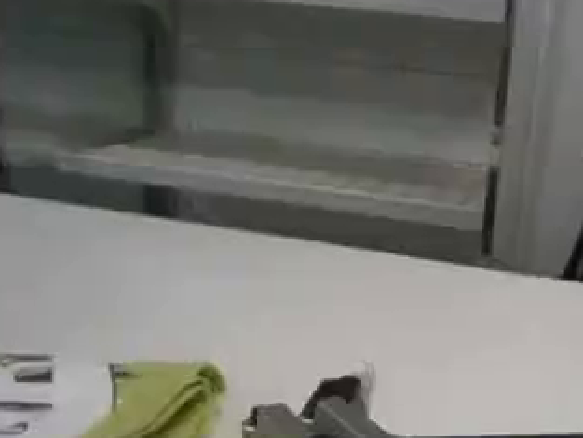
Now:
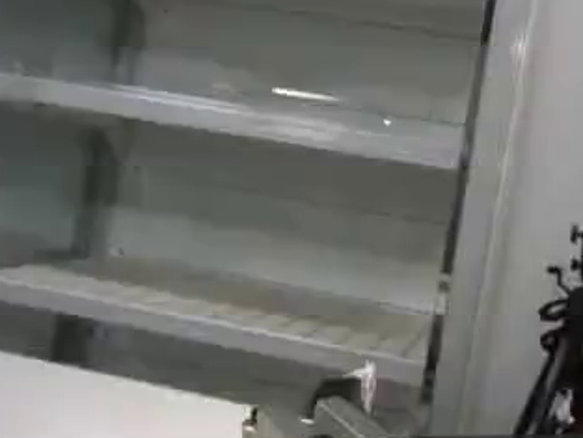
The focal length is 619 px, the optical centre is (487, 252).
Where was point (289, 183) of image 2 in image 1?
[336, 47]
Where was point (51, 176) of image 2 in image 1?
[114, 57]
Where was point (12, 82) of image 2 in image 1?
out of view
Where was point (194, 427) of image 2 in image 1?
[306, 265]
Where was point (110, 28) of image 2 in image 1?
out of view
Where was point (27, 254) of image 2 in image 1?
[108, 134]
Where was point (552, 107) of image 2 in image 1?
out of view
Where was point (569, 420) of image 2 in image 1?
out of view
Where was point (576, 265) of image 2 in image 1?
out of view
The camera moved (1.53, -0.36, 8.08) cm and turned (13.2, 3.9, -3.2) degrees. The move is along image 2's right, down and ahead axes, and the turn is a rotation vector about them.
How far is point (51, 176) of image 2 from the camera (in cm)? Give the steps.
In image 1: (114, 57)
Lens distortion: too large to triangulate
Depth by eye: about 131.3 cm
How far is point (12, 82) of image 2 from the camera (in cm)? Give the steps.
In image 1: out of view, so can't triangulate
Depth by eye: about 111.9 cm
